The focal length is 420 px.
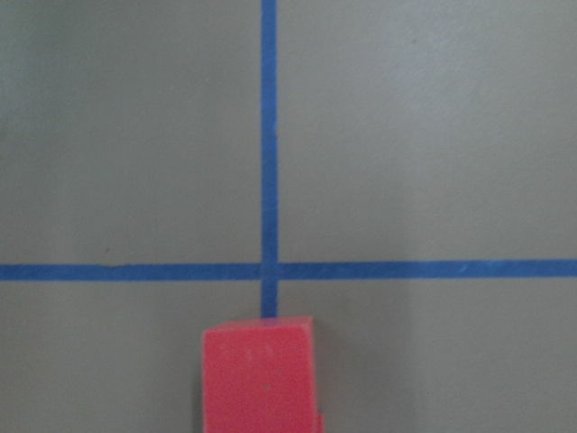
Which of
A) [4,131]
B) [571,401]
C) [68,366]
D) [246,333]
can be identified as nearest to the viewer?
[246,333]

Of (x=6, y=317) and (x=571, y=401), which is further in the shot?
(x=6, y=317)

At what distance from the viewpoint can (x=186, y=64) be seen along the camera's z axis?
10.57 inches

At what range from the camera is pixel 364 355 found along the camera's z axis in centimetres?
23.3

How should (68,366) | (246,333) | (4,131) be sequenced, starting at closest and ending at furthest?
(246,333) → (68,366) → (4,131)

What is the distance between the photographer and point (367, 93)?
0.256 m

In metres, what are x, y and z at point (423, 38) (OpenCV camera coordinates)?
(0.084, -0.110, 0.259)

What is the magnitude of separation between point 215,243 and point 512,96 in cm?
19.9

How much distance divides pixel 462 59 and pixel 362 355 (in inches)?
7.38

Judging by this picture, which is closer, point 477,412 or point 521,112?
point 477,412

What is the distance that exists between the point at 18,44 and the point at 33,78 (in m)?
0.028

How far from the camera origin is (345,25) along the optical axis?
264mm

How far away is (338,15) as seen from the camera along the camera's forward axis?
26.5 centimetres

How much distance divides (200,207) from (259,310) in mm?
71

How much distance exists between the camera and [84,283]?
0.252 metres

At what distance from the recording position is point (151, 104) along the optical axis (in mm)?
266

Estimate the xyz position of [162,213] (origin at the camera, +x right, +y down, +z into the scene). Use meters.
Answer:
(-0.077, -0.001, 0.255)

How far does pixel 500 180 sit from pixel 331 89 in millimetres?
114

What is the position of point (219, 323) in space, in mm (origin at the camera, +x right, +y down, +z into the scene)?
(-40, 63, 242)

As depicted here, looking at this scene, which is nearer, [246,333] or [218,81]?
[246,333]

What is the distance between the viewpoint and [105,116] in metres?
0.267

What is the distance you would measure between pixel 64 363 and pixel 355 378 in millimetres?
171

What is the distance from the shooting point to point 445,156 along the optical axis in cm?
24.6
